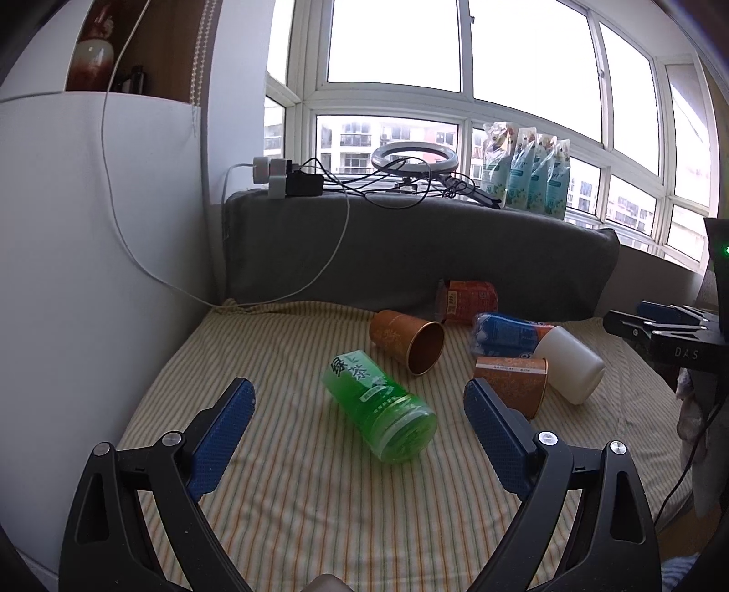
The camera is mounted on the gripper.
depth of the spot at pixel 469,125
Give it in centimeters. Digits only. 98.3
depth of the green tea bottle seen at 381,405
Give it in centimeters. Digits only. 22.4
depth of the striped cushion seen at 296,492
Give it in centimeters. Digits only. 19.4
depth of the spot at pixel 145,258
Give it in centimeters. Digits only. 31.2
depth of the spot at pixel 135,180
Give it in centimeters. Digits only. 26.0
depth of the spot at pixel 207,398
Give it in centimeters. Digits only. 28.2
